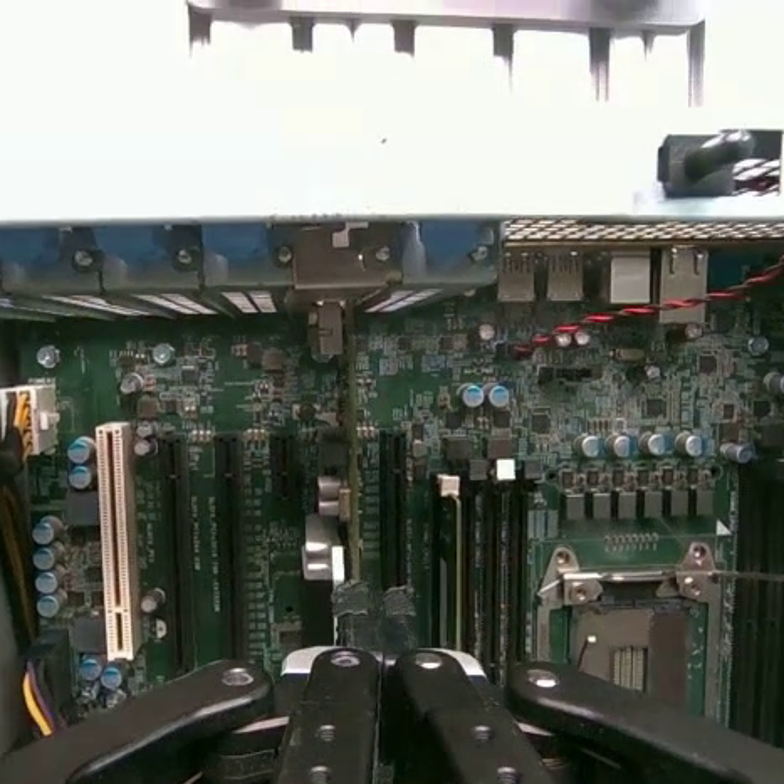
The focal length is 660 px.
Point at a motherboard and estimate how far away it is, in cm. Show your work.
Pixel: (430, 479)
Opposite edges: (26, 482), (738, 486)
Apparent size = sqrt((738 - 26)**2 + (486 - 482)**2) = 712 px
Real size ~ 27.7 cm
Distance from the camera = focal length * real size / apparent size = 660 * 27.7 / 712 = 25.7 cm
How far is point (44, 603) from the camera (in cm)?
24.2
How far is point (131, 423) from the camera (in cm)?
24.5
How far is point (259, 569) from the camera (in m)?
0.25
